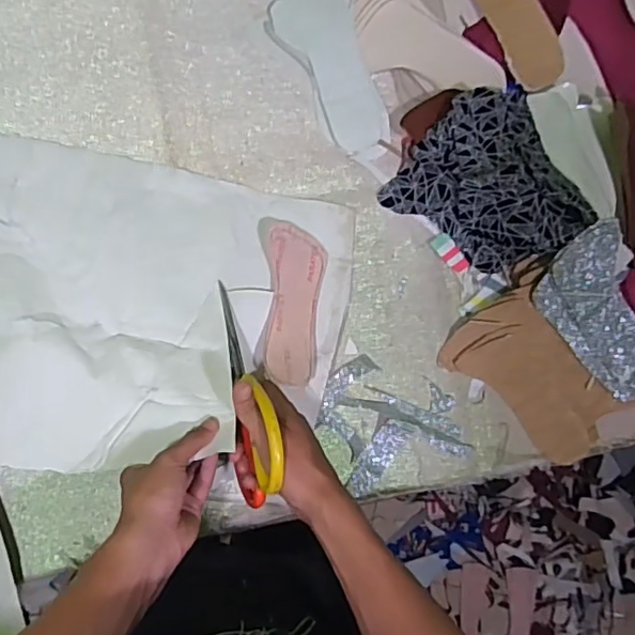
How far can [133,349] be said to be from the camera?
1.842 feet

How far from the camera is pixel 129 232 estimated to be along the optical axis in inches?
23.11

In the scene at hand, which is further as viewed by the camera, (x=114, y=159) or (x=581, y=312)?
(x=581, y=312)

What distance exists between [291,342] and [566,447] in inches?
12.85

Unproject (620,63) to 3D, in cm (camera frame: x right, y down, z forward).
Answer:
(32.4, -27.4, 71.0)

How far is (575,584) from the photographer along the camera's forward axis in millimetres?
1523

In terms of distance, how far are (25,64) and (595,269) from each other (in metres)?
0.60

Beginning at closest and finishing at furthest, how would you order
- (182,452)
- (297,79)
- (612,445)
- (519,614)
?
(182,452)
(297,79)
(612,445)
(519,614)

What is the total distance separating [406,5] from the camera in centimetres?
62.8

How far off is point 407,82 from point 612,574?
1.39 metres

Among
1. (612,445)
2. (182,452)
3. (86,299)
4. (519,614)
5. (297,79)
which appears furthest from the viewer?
(519,614)

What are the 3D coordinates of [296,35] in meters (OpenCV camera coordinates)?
(-0.023, -0.286, 0.628)

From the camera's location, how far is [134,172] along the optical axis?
593 millimetres

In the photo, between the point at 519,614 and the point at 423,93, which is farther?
the point at 519,614

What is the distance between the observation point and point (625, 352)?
2.167 feet

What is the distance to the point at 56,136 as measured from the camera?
0.58m

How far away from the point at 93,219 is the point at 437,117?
1.162ft

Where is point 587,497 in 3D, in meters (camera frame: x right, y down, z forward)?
(0.639, 0.434, 1.515)

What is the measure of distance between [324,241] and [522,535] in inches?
45.26

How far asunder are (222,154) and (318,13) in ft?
0.56

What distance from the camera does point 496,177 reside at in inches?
24.38

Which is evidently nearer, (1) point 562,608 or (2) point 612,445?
(2) point 612,445

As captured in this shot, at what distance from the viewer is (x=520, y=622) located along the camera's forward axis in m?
1.49
